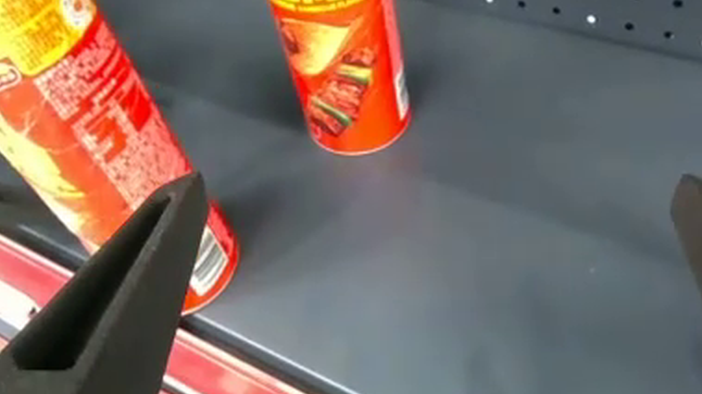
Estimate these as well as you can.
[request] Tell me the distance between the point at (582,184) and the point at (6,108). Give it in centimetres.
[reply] Around 28.1cm.
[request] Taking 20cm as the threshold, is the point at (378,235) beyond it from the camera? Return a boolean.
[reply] True
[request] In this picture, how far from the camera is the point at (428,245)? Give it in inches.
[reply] Around 12.8in.
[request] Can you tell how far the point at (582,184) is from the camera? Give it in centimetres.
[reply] Around 33.9cm.
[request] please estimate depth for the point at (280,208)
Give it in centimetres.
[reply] Around 36.1cm.
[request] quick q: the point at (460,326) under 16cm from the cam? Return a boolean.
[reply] False
